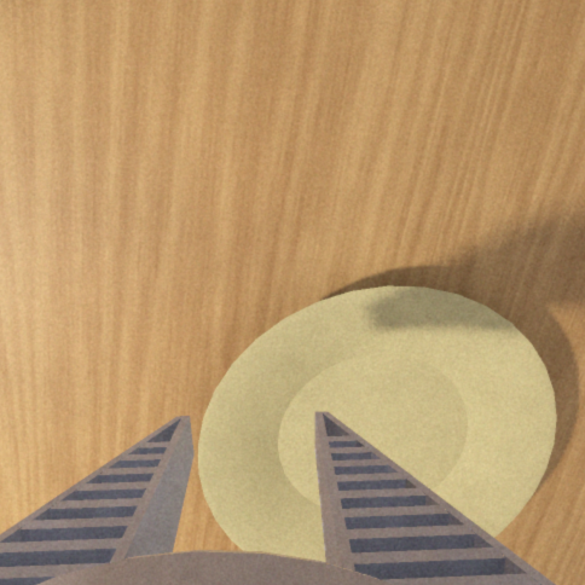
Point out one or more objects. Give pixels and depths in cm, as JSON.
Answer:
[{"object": "plate", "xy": [392, 391], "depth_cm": 21.0}]

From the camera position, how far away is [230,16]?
6.30 inches

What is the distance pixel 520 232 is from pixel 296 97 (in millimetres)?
113

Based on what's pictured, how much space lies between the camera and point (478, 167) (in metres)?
0.184

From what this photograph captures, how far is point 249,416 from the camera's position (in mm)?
200

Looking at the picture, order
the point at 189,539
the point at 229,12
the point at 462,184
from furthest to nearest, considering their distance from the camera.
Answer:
1. the point at 189,539
2. the point at 462,184
3. the point at 229,12

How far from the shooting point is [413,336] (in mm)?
195

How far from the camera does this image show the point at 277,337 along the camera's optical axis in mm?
183

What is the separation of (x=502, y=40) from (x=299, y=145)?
0.086 meters

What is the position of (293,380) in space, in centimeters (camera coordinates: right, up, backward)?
(0.0, -4.0, -20.0)

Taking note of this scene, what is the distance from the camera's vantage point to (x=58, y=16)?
156 millimetres

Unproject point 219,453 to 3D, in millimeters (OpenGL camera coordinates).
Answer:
(-34, -75, -201)

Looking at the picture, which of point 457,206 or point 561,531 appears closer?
point 457,206

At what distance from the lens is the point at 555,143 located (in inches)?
7.20

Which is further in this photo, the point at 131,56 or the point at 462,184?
the point at 462,184

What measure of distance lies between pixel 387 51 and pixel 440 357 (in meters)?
0.131

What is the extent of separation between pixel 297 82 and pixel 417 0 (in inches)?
2.04

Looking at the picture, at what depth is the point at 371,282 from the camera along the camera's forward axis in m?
0.196
